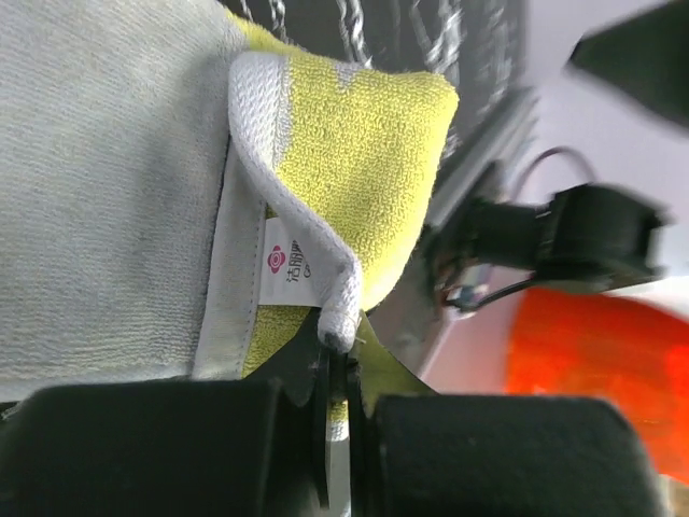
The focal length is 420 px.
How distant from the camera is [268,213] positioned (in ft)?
0.452

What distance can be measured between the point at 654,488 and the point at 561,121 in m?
0.682

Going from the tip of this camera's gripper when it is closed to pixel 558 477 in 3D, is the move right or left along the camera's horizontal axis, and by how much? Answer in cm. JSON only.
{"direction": "right", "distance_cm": 1.7}

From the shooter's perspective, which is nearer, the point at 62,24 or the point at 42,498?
the point at 42,498

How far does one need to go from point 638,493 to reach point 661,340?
2.511ft

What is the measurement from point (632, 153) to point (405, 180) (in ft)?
1.964

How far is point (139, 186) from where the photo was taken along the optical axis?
0.131 metres

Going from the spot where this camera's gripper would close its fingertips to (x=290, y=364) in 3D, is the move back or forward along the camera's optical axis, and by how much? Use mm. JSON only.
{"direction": "back", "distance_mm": 60}

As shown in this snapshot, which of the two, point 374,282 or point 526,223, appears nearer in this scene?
point 374,282

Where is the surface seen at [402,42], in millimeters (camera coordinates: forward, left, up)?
(256, -34, 135)

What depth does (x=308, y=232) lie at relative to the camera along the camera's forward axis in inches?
4.75

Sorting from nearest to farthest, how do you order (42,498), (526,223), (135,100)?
(42,498), (135,100), (526,223)

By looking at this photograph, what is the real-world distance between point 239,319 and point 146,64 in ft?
0.279

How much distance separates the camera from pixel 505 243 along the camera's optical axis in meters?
0.378

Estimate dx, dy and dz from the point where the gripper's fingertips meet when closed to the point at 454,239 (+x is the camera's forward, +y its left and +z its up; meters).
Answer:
(0.226, -0.099, 0.040)

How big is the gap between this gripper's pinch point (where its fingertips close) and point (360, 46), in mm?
151

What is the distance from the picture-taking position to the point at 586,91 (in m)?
0.566

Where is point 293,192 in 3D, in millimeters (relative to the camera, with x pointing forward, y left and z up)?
(132, 16, 22)

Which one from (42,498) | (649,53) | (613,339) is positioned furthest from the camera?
(613,339)

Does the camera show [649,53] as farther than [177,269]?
Yes

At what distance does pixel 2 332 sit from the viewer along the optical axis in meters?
0.109

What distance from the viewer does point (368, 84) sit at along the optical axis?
136 millimetres

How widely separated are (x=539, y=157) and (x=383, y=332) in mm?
641

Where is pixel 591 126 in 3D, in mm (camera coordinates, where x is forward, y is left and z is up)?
(590, -349, 193)

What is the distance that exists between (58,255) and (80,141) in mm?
33

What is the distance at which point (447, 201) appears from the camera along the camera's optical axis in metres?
0.367

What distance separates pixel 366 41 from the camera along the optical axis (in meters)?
0.224
